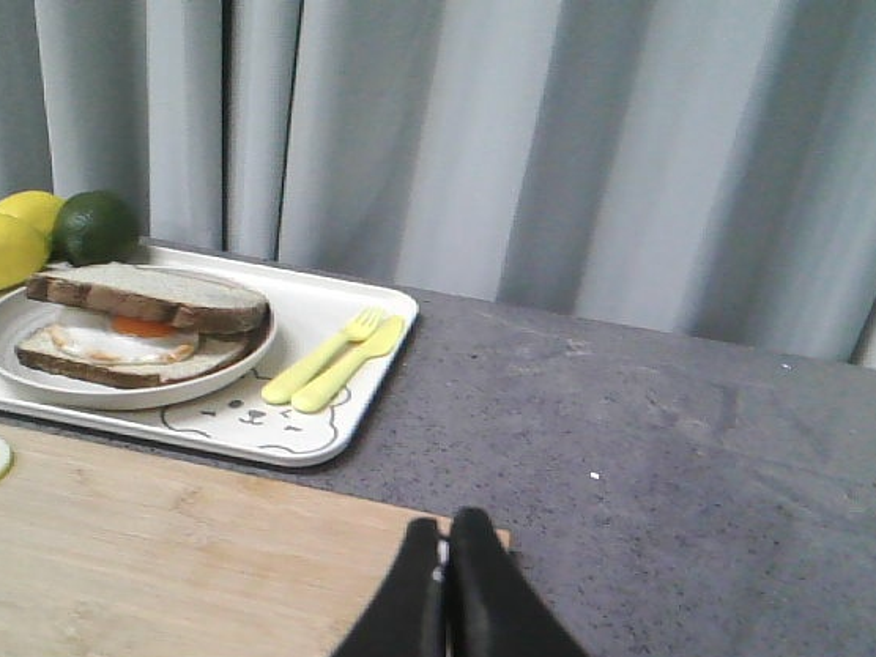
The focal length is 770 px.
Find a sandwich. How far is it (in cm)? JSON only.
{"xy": [133, 326], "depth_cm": 54.0}
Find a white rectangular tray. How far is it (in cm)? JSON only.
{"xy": [230, 421], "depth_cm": 50.7}
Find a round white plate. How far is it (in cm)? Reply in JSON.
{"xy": [16, 315], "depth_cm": 56.4}
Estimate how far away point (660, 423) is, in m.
0.574
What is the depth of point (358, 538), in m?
0.405
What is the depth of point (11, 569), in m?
0.360
